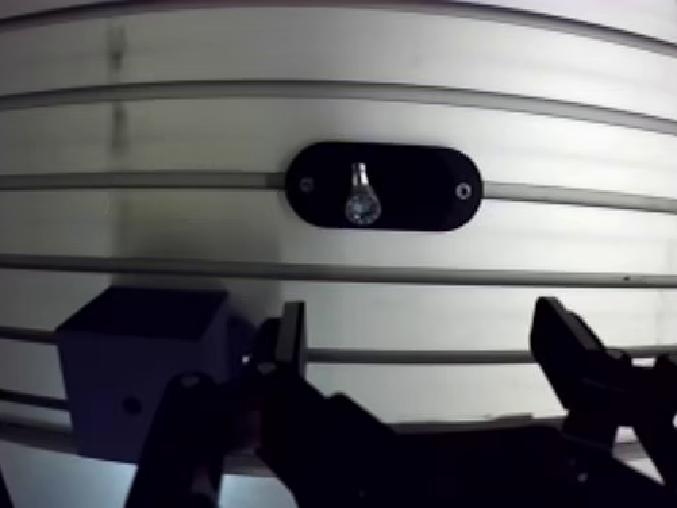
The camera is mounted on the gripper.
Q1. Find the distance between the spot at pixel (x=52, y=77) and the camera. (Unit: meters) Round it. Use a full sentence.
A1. Measured from the camera, the spot at pixel (x=52, y=77) is 0.26 m away.

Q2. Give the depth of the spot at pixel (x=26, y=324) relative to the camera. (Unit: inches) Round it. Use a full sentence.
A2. The spot at pixel (x=26, y=324) has a depth from the camera of 12 in.

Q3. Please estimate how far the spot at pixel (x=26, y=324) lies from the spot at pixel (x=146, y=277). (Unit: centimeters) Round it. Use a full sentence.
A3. The segment joining the spot at pixel (x=26, y=324) and the spot at pixel (x=146, y=277) has a length of 10 cm.

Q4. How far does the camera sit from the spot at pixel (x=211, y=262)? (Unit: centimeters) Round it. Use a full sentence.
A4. The spot at pixel (x=211, y=262) sits 29 cm from the camera.

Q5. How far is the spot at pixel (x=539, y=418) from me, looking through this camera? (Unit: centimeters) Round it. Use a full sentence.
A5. The spot at pixel (x=539, y=418) has a depth from the camera of 31 cm.

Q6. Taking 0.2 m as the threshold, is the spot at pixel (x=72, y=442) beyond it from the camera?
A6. Yes.

